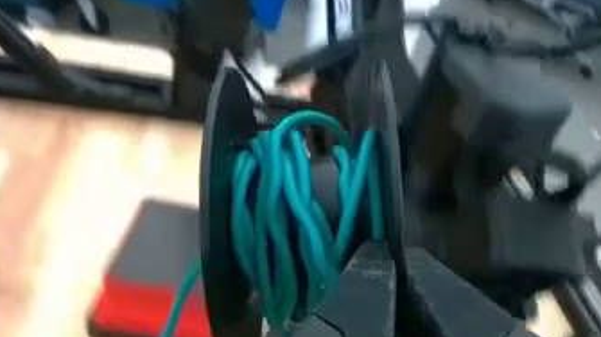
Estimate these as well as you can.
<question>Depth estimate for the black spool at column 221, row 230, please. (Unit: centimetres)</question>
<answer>12.2</answer>
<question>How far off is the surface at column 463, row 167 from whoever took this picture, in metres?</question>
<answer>0.280</answer>
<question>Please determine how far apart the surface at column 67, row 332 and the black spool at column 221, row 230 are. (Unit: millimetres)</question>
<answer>338</answer>
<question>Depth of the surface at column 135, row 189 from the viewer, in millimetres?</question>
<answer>551</answer>
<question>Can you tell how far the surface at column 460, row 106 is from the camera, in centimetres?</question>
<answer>27.5</answer>
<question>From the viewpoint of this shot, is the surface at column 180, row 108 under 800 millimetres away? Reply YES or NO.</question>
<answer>YES</answer>
